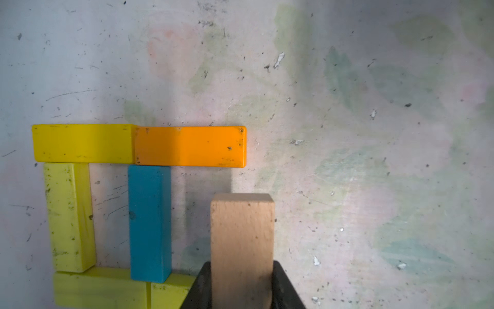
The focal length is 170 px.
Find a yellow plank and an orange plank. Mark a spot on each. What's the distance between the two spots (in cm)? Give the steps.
Yellow plank: pixel (103, 288), depth ≈ 14.5 cm
Orange plank: pixel (184, 146), depth ≈ 13.0 cm
Gap in the image plane ≈ 13.2 cm
Depth gap = 14.5 − 13.0 = 1.5 cm
Distance = √(gap in the image plane² + depth gap²) = √(13.2² + 1.5²) = 13.3 cm
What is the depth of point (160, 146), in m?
0.131
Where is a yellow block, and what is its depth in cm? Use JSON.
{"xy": [64, 143], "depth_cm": 13.9}
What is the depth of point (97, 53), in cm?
14.4
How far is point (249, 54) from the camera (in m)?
0.131
